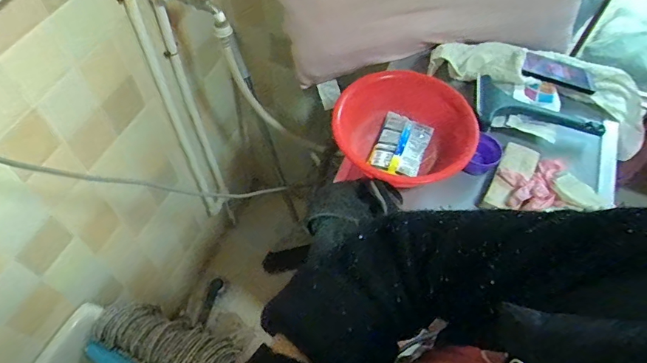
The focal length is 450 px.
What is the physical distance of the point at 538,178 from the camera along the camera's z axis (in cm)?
77.0

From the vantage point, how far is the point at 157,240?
1.339 m

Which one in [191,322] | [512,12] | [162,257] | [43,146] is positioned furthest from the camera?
[191,322]

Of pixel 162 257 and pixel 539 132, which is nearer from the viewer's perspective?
pixel 539 132

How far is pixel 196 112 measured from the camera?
1.256 meters

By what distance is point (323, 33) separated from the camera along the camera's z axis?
0.982 metres

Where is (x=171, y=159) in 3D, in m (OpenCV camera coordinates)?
(-0.421, -0.060, 1.240)

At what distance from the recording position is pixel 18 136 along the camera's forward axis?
2.431 feet

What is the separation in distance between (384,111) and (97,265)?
2.600 feet

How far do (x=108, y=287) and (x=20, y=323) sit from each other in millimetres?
290

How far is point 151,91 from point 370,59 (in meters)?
0.513

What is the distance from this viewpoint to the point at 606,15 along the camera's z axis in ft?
4.530

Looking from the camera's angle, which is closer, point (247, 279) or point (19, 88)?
point (19, 88)

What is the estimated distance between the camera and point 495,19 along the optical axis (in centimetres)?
111.9

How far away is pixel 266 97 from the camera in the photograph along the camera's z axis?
1361mm

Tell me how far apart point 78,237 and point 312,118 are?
692 millimetres

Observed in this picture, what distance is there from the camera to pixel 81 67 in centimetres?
81.3

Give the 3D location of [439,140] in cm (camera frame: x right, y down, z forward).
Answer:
(22.0, -7.8, 85.0)

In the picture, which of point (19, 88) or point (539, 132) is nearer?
point (19, 88)

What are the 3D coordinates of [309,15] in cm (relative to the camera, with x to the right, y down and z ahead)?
(-2.9, -35.1, 94.3)

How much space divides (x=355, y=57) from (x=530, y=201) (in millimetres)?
505

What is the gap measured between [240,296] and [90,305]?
660mm

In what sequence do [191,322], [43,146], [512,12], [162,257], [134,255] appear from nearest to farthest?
[43,146], [512,12], [134,255], [162,257], [191,322]
